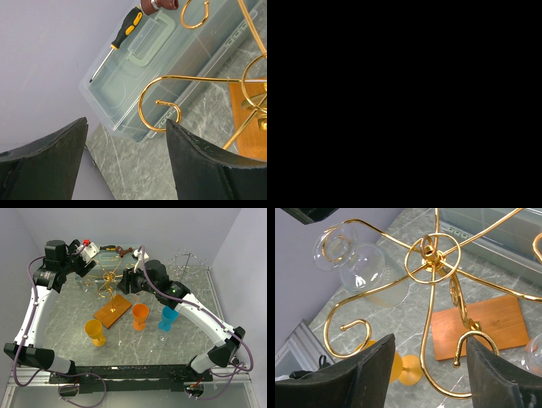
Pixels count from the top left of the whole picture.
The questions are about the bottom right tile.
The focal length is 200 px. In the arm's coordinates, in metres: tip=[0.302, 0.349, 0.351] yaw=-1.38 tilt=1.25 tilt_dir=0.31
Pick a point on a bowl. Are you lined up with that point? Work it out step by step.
Bowl: at (372, 273)
Where the gripper would land if it went straight down: (488, 372)
Offset right in the image ≈ -0.084 m
Offset up in the image ≈ 0.089 m
Image right, in the arm's axes = (cos(yaw), sin(yaw)) = (cos(-1.38), sin(-1.38)) = (0.190, -0.982)
Image up, in the arm's axes = (-sin(yaw), cos(yaw)) = (0.982, 0.190)
Move = offset right · image right + offset up · image up = -0.084 · (0.190, -0.982) + 0.089 · (0.982, 0.190) = (0.071, 0.099) m
Target = tip + move = (0.302, 0.349) + (0.071, 0.099) = (0.373, 0.448) m
Distance to move = √(0.071² + 0.099²) = 0.122 m
Lined up (within 0.02 m)? 0.122 ≥ 0.02, so no
